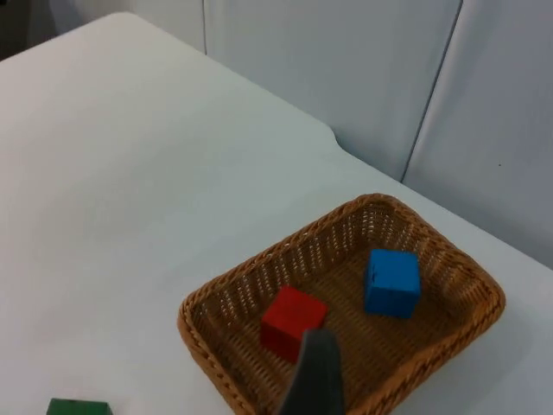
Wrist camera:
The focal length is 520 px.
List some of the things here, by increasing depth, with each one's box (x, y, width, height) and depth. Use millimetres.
red cube: [260, 286, 67, 77], 505 mm
blue cube: [365, 249, 56, 69], 530 mm
brown wicker basket: [178, 195, 327, 220], 535 mm

